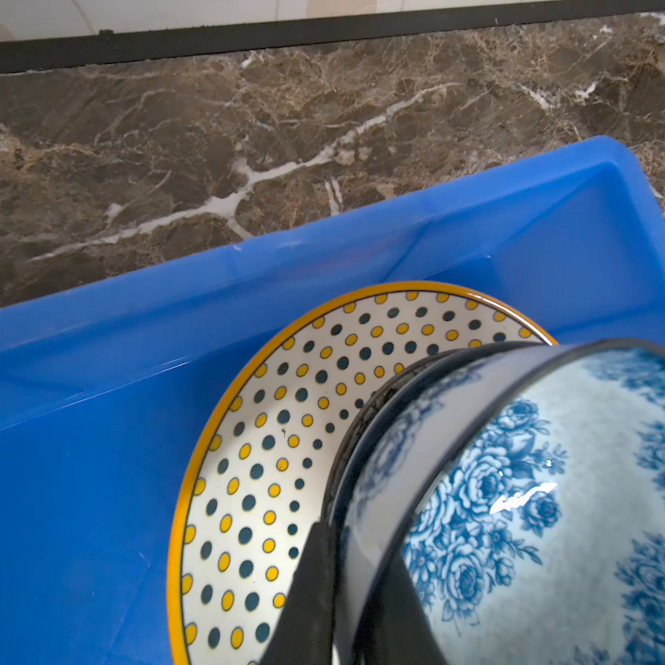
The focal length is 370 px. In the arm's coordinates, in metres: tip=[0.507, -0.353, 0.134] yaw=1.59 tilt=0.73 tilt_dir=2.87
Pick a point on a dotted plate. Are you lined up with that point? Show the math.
Dotted plate: pixel (255, 481)
Where the gripper would land if lowered vertically: (302, 495)
Error right in the picture ≈ -0.021 m
Error up in the picture ≈ 0.006 m
Picture right, in the arm's axes = (cos(yaw), sin(yaw)) = (cos(1.59), sin(1.59)) = (-0.019, 1.000)
Picture up, in the arm's axes = (-sin(yaw), cos(yaw)) = (-1.000, -0.019)
Move = error right * picture right + error up * picture up = -0.021 * (-0.019, 1.000) + 0.006 * (-1.000, -0.019) = (-0.006, -0.021) m
New position = tip + move = (0.507, -0.353) + (-0.006, -0.021) = (0.501, -0.374) m
Distance to move = sqrt((-0.006)^2 + (-0.021)^2) = 0.022 m
Lined up (within 0.02 m)? 0.022 >= 0.02, so no
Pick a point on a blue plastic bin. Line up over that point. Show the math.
Blue plastic bin: pixel (11, 428)
Where the gripper would land if lowered vertically: (302, 495)
Error right in the picture ≈ -0.131 m
Error up in the picture ≈ 0.029 m
Picture right, in the arm's axes = (cos(yaw), sin(yaw)) = (cos(1.59), sin(1.59)) = (-0.019, 1.000)
Picture up, in the arm's axes = (-sin(yaw), cos(yaw)) = (-1.000, -0.019)
Move = error right * picture right + error up * picture up = -0.131 * (-0.019, 1.000) + 0.029 * (-1.000, -0.019) = (-0.027, -0.132) m
New position = tip + move = (0.507, -0.353) + (-0.027, -0.132) = (0.480, -0.485) m
Distance to move = sqrt((-0.027)^2 + (-0.132)^2) = 0.135 m
Lined up to begin with (within 0.02 m)? 0.135 >= 0.02, so no
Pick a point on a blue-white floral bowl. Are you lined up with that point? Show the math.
Blue-white floral bowl: pixel (539, 486)
Where the gripper would land if lowered vertically: (302, 495)
Error right in the picture ≈ 0.073 m
Error up in the picture ≈ 0.009 m
Picture right, in the arm's axes = (cos(yaw), sin(yaw)) = (cos(1.59), sin(1.59)) = (-0.019, 1.000)
Picture up, in the arm's axes = (-sin(yaw), cos(yaw)) = (-1.000, -0.019)
Move = error right * picture right + error up * picture up = 0.073 * (-0.019, 1.000) + 0.009 * (-1.000, -0.019) = (-0.010, 0.073) m
New position = tip + move = (0.507, -0.353) + (-0.010, 0.073) = (0.497, -0.280) m
Distance to move = sqrt((-0.010)^2 + 0.073^2) = 0.074 m
Lined up (within 0.02 m)? 0.074 >= 0.02, so no
